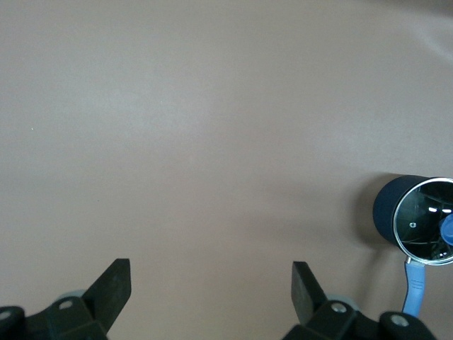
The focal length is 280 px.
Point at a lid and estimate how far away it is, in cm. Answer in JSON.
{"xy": [422, 219], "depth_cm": 56.7}
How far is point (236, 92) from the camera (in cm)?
58.4
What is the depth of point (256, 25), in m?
0.571
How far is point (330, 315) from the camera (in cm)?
10.1
